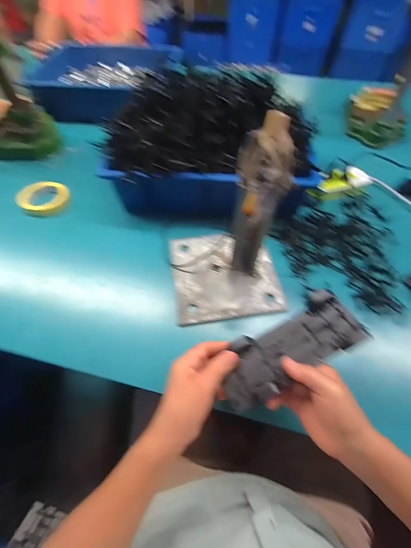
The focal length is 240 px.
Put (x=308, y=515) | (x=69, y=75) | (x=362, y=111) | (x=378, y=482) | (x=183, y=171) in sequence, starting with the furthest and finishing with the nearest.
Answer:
1. (x=69, y=75)
2. (x=362, y=111)
3. (x=183, y=171)
4. (x=308, y=515)
5. (x=378, y=482)

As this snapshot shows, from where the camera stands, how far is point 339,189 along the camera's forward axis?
1.812 feet

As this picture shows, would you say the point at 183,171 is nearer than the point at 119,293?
Yes

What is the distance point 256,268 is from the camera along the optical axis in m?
0.49

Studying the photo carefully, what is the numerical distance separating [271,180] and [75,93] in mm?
853

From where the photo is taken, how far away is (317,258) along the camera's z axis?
19.64 inches

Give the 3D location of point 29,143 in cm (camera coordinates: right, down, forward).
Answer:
(-51.2, -37.9, 71.4)

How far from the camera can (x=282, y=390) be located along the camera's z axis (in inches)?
12.67

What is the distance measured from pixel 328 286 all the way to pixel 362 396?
0.23 m

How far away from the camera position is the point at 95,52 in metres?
0.86

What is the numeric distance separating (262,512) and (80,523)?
0.20m

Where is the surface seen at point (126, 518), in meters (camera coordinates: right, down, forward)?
(-0.087, 0.269, 0.269)

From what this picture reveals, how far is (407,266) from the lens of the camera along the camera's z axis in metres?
0.48

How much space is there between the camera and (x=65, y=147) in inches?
29.41

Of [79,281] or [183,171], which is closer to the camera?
[183,171]

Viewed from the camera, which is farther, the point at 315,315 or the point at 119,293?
the point at 119,293

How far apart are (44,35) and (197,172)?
4.241 ft

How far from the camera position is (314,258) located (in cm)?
49.9

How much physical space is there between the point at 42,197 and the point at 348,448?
0.74 metres

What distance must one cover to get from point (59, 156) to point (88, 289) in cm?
46.3

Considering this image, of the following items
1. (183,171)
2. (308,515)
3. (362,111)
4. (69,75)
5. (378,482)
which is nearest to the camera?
(378,482)

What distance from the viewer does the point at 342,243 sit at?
0.51m

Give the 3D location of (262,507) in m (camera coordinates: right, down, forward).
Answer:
(0.071, 0.288, 0.303)
